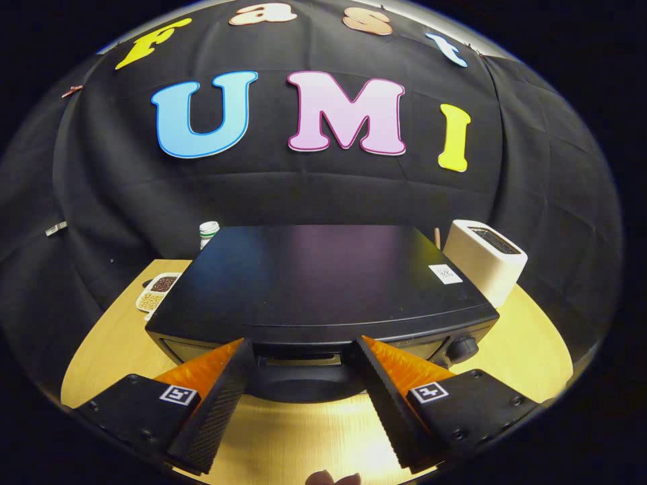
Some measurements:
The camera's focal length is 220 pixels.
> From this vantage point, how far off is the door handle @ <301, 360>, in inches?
Roughly 5.6 inches.
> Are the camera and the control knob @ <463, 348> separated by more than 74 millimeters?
Yes.
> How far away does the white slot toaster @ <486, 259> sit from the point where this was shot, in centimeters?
Roughly 36.8 centimeters.
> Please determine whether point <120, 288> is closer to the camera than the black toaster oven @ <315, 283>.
No.
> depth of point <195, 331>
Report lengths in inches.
Roughly 5.3 inches.
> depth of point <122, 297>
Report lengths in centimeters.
Roughly 38.4 centimeters.
